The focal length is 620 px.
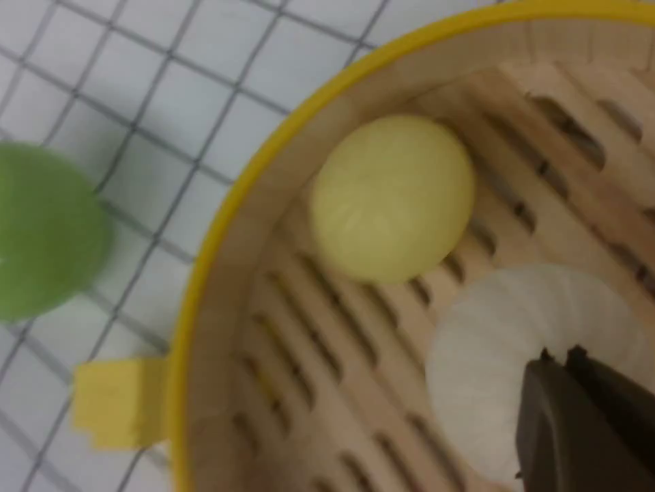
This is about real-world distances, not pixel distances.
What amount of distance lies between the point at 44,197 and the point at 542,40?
0.22 meters

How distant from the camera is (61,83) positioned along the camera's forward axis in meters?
0.38

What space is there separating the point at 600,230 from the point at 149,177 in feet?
0.78

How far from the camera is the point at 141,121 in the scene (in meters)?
0.36

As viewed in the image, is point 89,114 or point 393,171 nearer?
point 393,171

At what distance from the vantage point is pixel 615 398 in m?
0.09

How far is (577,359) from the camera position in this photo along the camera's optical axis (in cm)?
10.6

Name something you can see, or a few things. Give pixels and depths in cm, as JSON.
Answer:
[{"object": "pale yellow bun", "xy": [390, 198], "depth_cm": 20.8}]

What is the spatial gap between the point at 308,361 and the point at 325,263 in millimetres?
39

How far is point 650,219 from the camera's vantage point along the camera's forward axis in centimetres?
20.7

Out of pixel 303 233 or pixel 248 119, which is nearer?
pixel 303 233

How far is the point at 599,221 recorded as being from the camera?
0.21 meters

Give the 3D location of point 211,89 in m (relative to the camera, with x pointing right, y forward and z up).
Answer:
(-0.063, 0.341, 0.086)

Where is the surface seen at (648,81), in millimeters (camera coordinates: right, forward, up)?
(103, 203, 53)

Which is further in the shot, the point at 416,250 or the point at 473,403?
the point at 416,250

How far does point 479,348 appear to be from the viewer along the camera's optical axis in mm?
128

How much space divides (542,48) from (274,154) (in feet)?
0.32

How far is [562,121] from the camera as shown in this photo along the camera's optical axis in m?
0.22
